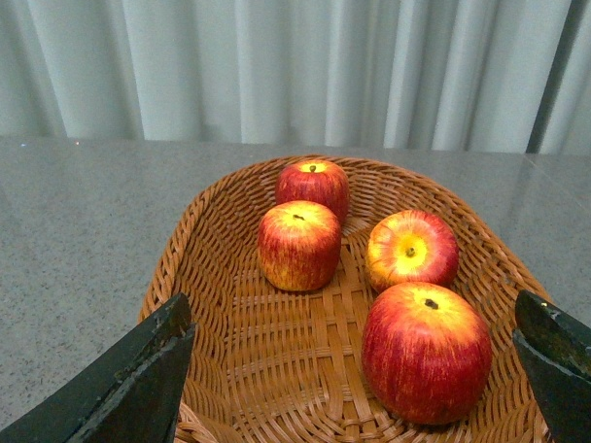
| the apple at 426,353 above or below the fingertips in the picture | below |
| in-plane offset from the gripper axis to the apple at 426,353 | 2 inches to the right and 3 inches down |
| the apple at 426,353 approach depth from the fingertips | 2 inches |
